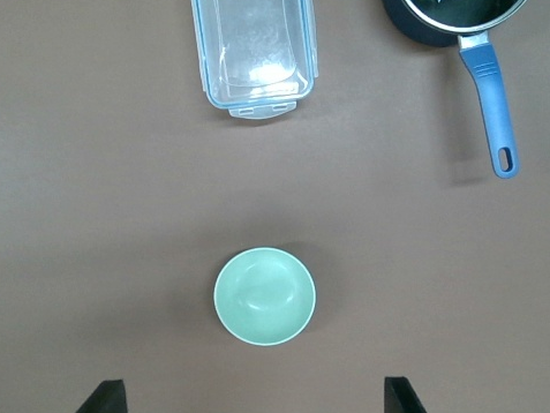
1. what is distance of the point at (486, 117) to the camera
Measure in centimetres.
That's 51.5 centimetres.
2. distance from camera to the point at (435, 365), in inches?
About 25.2 inches from the camera.
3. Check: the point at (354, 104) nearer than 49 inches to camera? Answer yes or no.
yes
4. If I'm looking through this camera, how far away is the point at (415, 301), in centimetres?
It's about 63.2 centimetres away.
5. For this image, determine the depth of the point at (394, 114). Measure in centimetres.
I'd estimate 60.8 centimetres.
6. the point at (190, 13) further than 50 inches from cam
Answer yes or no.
no
